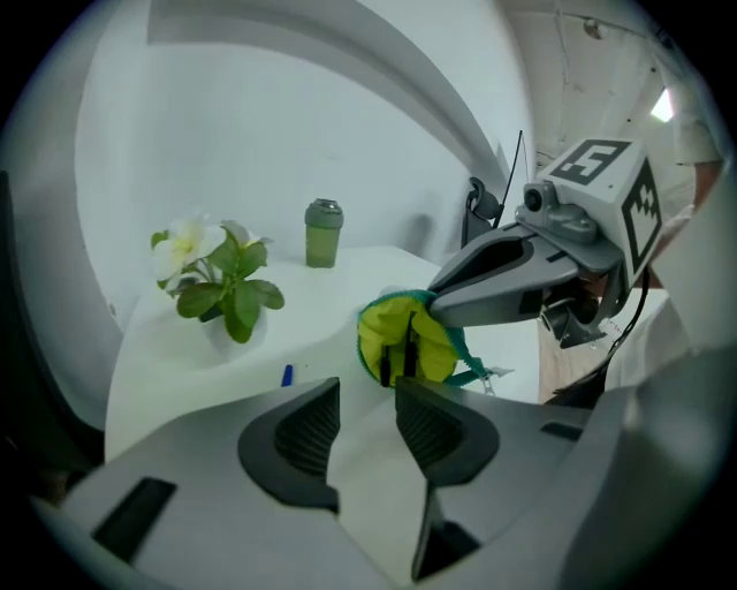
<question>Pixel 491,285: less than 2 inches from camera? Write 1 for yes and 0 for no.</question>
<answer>0</answer>
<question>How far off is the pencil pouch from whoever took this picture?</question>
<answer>about 6 inches</answer>
